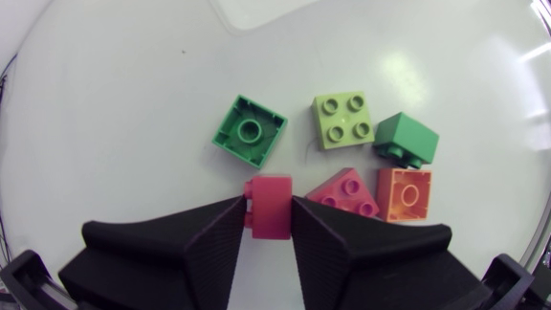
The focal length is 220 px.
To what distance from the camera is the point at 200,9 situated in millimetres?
148

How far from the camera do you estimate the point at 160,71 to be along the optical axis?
0.145 metres

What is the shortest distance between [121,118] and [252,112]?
0.115 metres

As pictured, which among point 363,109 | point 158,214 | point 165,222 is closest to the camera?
point 165,222

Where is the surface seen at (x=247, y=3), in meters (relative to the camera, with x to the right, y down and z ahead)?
(-0.022, -0.124, 0.146)

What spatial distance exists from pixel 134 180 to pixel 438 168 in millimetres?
233

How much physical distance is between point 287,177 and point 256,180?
15mm

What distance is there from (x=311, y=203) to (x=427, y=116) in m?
0.120

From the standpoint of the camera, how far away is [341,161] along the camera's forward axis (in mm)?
136

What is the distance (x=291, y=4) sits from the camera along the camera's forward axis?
14.4 centimetres

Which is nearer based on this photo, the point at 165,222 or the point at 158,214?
the point at 165,222

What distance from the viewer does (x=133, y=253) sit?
0.119 ft

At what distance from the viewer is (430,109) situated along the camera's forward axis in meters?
0.134

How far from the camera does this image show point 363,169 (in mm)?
134

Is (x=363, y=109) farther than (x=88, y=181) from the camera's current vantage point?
No

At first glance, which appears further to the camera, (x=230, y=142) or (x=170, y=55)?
(x=170, y=55)

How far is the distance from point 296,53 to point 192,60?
3.05 inches

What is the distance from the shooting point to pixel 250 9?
0.145 metres

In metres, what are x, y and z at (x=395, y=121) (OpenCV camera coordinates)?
(0.068, -0.018, 0.109)

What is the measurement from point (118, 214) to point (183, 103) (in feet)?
0.355

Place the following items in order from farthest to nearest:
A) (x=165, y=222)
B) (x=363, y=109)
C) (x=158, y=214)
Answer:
(x=158, y=214) → (x=363, y=109) → (x=165, y=222)

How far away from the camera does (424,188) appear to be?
0.365 feet

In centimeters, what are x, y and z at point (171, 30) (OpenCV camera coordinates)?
(-8.8, -10.6, 14.8)
